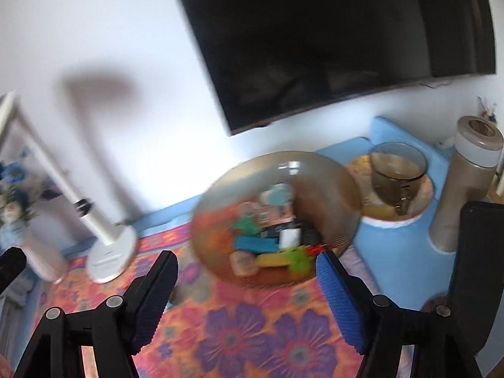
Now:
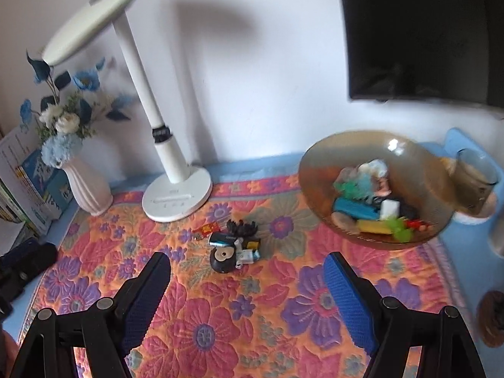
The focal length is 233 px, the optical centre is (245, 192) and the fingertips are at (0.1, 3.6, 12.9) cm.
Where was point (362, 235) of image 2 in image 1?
[261, 271]
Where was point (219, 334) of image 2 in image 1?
[150, 374]
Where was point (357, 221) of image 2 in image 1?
[257, 257]
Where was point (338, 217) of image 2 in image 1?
[237, 257]
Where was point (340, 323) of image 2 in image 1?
[245, 359]
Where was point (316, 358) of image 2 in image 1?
out of view
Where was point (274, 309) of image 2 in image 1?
[187, 352]
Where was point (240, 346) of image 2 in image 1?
out of view
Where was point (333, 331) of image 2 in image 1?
[238, 368]
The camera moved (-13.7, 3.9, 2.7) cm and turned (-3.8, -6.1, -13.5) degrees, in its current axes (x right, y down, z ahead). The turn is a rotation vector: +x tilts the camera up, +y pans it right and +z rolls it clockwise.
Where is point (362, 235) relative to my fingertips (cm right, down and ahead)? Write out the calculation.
Match in image 1: (261, 271)
Lens distortion: too large to triangulate
Depth ≈ 30.9 cm
Right of the camera ≈ 17.3 cm
Down from the camera ≈ 6.2 cm
From the fingertips = (right, down, depth) - fingertips = (17.3, 6.2, 30.9) - (0.1, 3.6, 12.9) = (17.2, 2.6, 18.0) cm
Between the fingers? no
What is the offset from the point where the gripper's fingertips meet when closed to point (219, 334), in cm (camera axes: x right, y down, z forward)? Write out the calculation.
Match in image 1: (150, 374)
Lens distortion: too large to triangulate
Depth ≈ 25.2 cm
Right of the camera ≈ -3.2 cm
Down from the camera ≈ 17.7 cm
From the fingertips = (right, down, depth) - fingertips = (-3.2, 17.7, 25.2) - (0.1, 3.6, 12.9) = (-3.3, 14.1, 12.3) cm
Between the fingers? no
